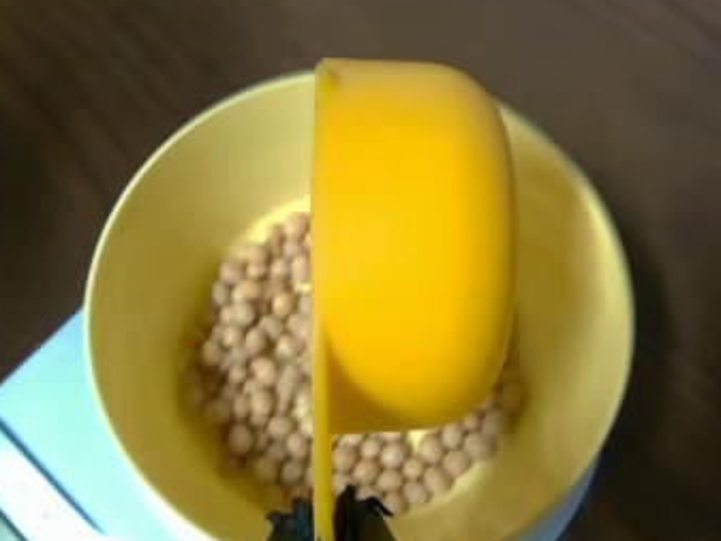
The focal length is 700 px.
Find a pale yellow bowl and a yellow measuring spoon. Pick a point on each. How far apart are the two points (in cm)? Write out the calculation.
Pale yellow bowl: at (225, 174), depth: about 17.9 cm
Yellow measuring spoon: at (411, 187), depth: about 9.7 cm
Gap across the image: about 4.0 cm
Depth gap = 17.9 - 9.7 = 8.2 cm
Straight-line distance = sqrt(gap across the image^2 + depth gap^2) = sqrt(4.0^2 + 8.2^2) = 9.1 cm
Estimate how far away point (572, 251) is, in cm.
15.8
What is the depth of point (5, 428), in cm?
21.2
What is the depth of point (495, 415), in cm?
18.0
